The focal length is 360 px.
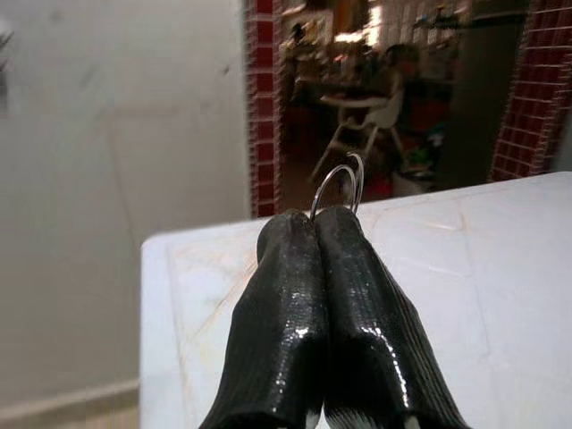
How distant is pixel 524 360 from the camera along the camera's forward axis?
276mm

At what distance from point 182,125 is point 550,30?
1.050m

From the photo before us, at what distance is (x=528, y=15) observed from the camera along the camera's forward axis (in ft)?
3.526

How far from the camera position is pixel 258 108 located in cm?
80.4

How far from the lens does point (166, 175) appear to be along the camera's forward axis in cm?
83.7

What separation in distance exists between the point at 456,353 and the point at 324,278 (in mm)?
266

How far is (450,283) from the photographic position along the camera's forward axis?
0.367 metres

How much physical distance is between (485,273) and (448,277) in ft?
0.147

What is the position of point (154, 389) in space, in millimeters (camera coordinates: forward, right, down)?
(250, -92, 125)

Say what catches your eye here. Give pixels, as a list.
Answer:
- thin metal key ring (337, 188)

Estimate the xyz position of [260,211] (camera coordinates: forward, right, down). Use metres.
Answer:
(0.888, -0.062, 0.006)

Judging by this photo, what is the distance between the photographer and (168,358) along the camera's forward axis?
27.5 centimetres

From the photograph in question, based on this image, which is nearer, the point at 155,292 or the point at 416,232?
the point at 155,292

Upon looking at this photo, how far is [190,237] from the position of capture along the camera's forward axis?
0.453 m

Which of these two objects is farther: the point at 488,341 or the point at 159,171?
the point at 159,171

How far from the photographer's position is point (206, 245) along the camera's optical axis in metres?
0.434

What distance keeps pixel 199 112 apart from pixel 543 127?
3.236ft

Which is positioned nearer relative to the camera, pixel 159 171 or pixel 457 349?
pixel 457 349
